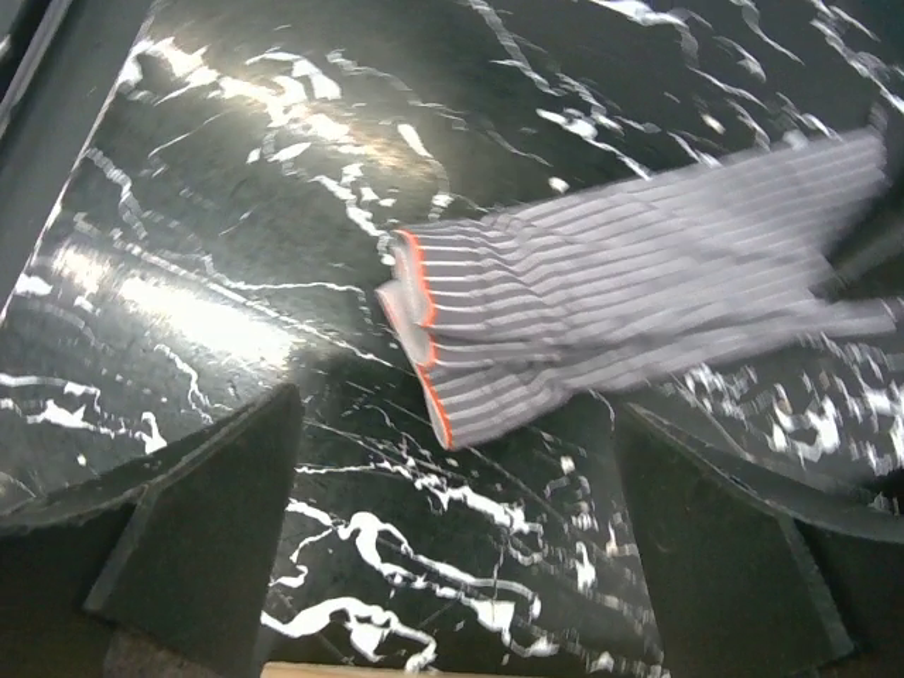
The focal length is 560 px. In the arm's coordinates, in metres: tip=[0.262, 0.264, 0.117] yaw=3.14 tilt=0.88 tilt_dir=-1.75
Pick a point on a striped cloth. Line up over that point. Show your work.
Striped cloth: pixel (610, 288)
Going straight down, the gripper lands at: (406, 385)
Offset right in the picture ≈ 0.090 m
Offset up in the picture ≈ 0.043 m
Picture right, in the arm's axes = (cos(yaw), sin(yaw)) = (cos(3.14), sin(3.14)) = (-1.000, 0.002)
Picture up, in the arm's axes = (-sin(yaw), cos(yaw)) = (-0.002, -1.000)
Move = offset right × picture right + offset up × picture up = 0.090 × (-1.000, 0.002) + 0.043 × (-0.002, -1.000) = (-0.090, -0.043) m
New position = tip + move = (0.262, 0.264) + (-0.090, -0.043) = (0.172, 0.221) m
Length of the move = √((-0.090)² + (-0.043)²) = 0.100 m
Already lined up (within 0.02 m)? 0.100 ≥ 0.02, so no
